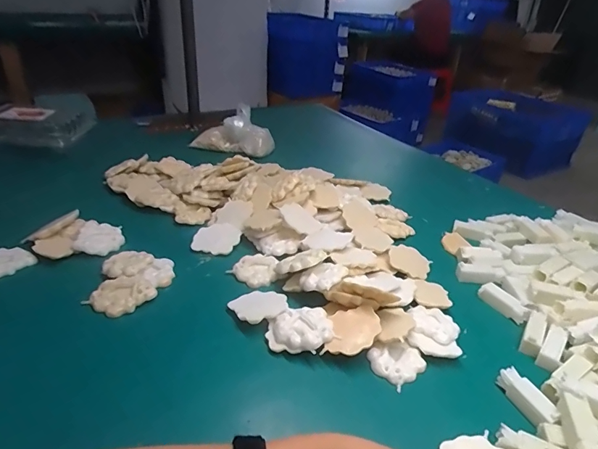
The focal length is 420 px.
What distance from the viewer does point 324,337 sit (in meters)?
0.433

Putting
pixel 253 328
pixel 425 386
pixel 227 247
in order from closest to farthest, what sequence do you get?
pixel 425 386
pixel 253 328
pixel 227 247

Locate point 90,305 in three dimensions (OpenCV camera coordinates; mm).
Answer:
(-231, 89, 477)

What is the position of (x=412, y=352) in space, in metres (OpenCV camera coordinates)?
(0.120, 0.136, 0.443)

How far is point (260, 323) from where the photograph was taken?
1.526ft

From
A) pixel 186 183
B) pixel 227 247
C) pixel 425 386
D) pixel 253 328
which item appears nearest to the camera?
pixel 425 386

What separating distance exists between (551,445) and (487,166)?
7.840ft

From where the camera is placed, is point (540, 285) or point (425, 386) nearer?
point (425, 386)

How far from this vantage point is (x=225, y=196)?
0.705 meters

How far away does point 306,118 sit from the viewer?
1.336 m

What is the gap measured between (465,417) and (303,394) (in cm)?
15.3

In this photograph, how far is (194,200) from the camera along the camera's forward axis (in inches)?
27.09

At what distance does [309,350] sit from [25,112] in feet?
2.636

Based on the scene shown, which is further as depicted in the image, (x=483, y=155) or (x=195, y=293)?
(x=483, y=155)

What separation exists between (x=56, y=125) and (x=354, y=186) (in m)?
0.585

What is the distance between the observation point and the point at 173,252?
58.8 centimetres

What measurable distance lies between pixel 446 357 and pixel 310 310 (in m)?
0.151

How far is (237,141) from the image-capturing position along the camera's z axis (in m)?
0.920

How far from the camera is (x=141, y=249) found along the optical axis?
577mm

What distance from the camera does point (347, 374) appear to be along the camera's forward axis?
0.422 m

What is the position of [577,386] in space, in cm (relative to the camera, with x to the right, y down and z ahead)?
(25.1, 14.7, 37.3)

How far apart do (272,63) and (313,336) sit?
2480 mm

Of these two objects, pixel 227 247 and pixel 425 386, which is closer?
pixel 425 386
